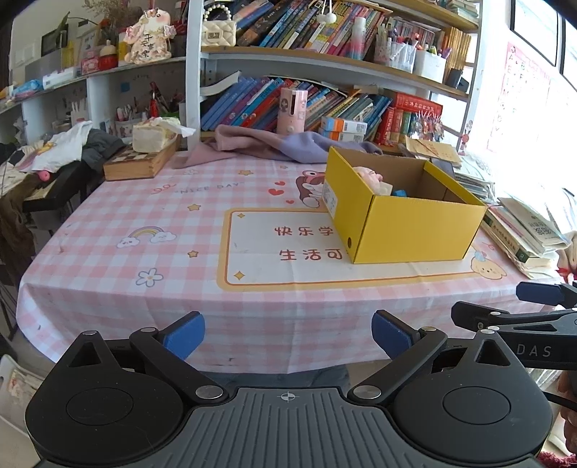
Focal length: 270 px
Q: Let me know the depth of point (x=266, y=204). Use cm. Digits only.
A: 52.6
Q: So how far away from us is point (x=380, y=170) in this picture (cm)? Digits only.
A: 53.8
Q: Work out how far point (x=493, y=284) is from the camera's viewpoint. Use cm. Digits only.
A: 39.6
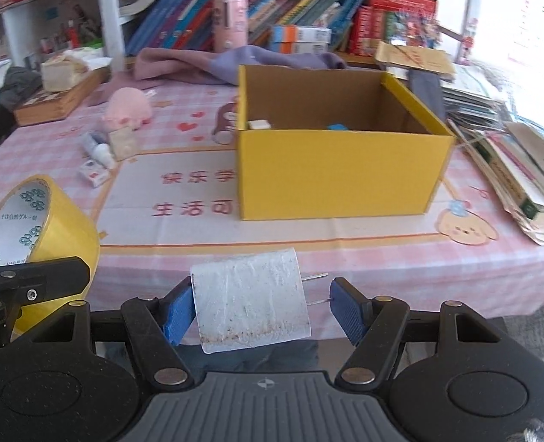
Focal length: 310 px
Q: Let me know the depth of point (x=464, y=75). Use cm. Digits only.
A: 61.2
Q: So how far away from us is point (x=313, y=62) in this picture (cm)? Digits only.
A: 68.9
Q: Work out how far point (x=108, y=10) is from the camera's viewpoint. Use cm. Digits only.
A: 59.0
